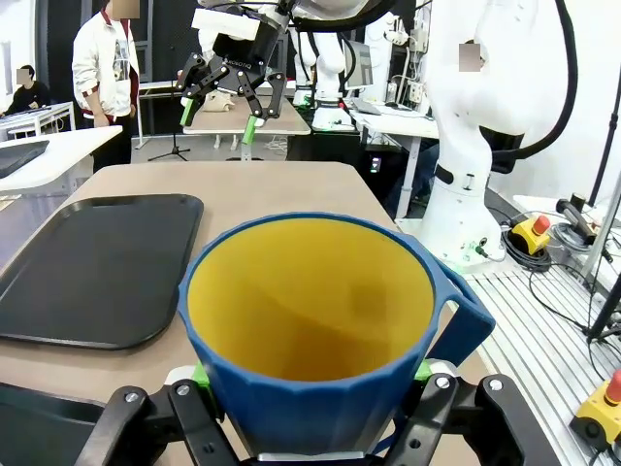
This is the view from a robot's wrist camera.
what depth is point (x=29, y=399) at -> 20.4 centimetres
Report the depth value at point (x=48, y=229). -> 45.0 centimetres
Can you tell me whether point (x=422, y=314) or point (x=93, y=68) is closer to the camera? -> Point (x=422, y=314)
Give me the depth of point (x=459, y=74). -> 57.4 centimetres
How far is point (x=82, y=229) from me, looking through this camera? -> 46.8 centimetres
Along the viewing direction, how far away is point (x=87, y=58)? -> 146.2 centimetres
How far is point (x=82, y=229) to point (x=87, y=58)? -> 163.1 centimetres
